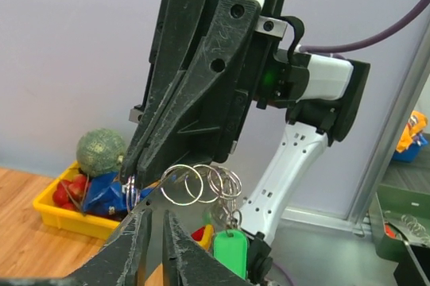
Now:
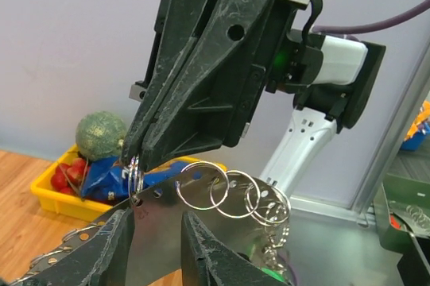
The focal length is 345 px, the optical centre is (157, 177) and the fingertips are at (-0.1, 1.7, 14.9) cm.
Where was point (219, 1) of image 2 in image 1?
[203, 38]
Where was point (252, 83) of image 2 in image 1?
[236, 106]
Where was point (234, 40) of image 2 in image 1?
[216, 71]
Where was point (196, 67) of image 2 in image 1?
[183, 98]
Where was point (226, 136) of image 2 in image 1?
[216, 153]
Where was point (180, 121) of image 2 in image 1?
[171, 144]
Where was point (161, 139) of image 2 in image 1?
[153, 161]
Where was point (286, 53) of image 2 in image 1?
[274, 73]
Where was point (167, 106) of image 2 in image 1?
[158, 132]
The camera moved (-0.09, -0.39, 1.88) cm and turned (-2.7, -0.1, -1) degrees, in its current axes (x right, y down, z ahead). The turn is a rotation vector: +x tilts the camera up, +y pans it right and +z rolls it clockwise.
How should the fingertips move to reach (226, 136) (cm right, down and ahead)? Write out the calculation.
In image 1: (216, 153)
Lens distortion: small
With the camera's turn undone = (216, 153) rotated by (2.7, 0.1, 1) degrees = (217, 138)
Disparity in x = 217 - 226 = -9 px, too small to triangulate
Estimated depth ~ 20.5 cm
Right of the camera = (x - centre x) * depth / focal length = (226 - 157) * 20.5 / 345 = 4.1 cm
Down from the camera = (y - centre y) * depth / focal length = (136 - 177) * 20.5 / 345 = -2.4 cm
Offset = (right, down, depth) - fingertips = (4.1, -2.4, 20.5) - (-0.1, 1.7, 14.9) = (4.2, -4.1, 5.6) cm
Between the fingers? no
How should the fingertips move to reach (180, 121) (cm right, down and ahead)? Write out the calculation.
In image 1: (171, 144)
Lens distortion: small
With the camera's turn undone = (171, 144) rotated by (2.7, 0.1, 1) degrees = (172, 128)
Disparity in x = 172 - 180 = -8 px, too small to triangulate
Estimated depth ~ 16.2 cm
Right of the camera = (x - centre x) * depth / focal length = (180 - 157) * 16.2 / 345 = 1.1 cm
Down from the camera = (y - centre y) * depth / focal length = (121 - 177) * 16.2 / 345 = -2.6 cm
Offset = (right, down, depth) - fingertips = (1.1, -2.6, 16.2) - (-0.1, 1.7, 14.9) = (1.2, -4.3, 1.3) cm
Between the fingers? no
